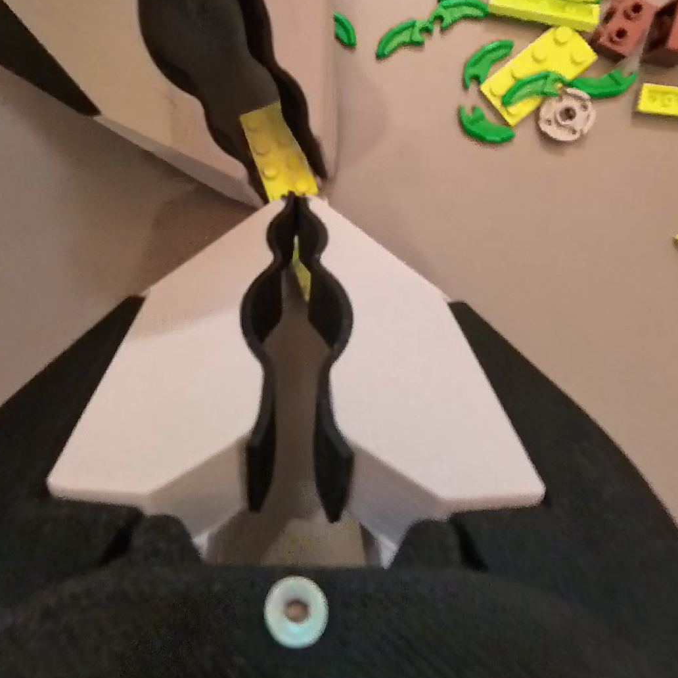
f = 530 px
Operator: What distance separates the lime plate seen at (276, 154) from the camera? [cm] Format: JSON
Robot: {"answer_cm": 16.3}
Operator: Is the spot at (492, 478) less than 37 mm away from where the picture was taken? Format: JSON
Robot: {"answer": false}
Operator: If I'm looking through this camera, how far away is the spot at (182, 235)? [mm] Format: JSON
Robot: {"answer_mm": 180}
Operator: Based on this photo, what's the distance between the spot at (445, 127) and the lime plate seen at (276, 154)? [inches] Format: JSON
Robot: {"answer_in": 2.2}
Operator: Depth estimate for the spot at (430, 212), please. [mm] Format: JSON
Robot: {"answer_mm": 174}
